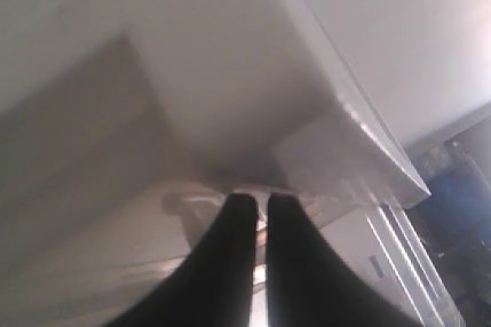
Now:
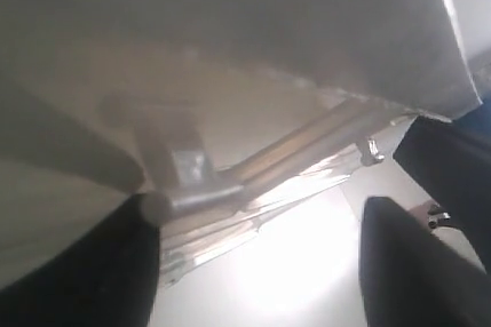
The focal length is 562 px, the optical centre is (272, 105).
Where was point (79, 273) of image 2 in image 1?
on the gripper
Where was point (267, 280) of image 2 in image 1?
out of view
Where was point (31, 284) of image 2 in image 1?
on the gripper
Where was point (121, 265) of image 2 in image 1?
on the gripper
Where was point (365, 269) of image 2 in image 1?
on the gripper
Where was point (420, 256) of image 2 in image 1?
on the gripper
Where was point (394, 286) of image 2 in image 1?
on the gripper
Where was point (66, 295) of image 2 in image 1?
on the gripper
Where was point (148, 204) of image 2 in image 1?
on the gripper
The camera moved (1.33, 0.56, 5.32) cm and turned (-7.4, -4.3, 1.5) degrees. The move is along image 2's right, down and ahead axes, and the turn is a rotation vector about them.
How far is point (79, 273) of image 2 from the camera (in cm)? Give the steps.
In image 1: it moves with the camera, so can't triangulate
Estimated depth ≈ 8.0 cm
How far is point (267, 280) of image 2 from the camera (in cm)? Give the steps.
In image 1: out of view, so can't triangulate
Estimated depth ≈ 49.9 cm
